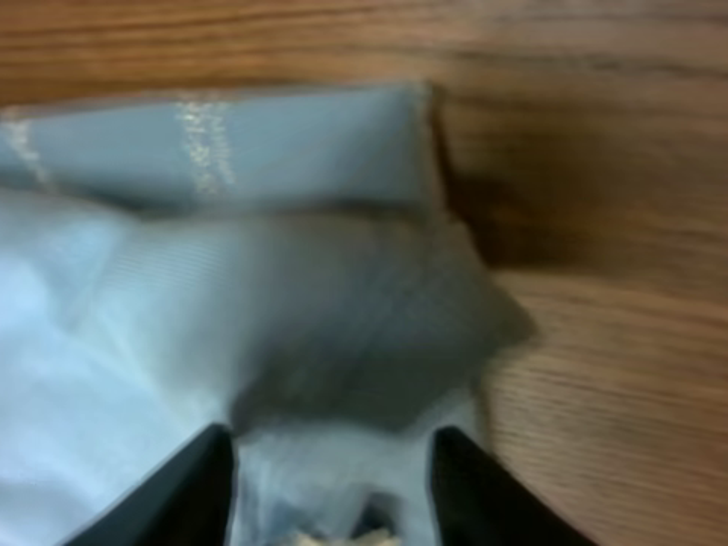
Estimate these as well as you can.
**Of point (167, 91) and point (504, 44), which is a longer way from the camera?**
point (167, 91)

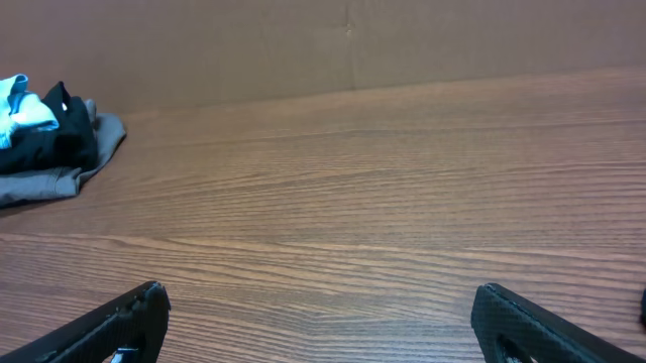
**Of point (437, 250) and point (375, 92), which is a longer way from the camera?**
point (375, 92)

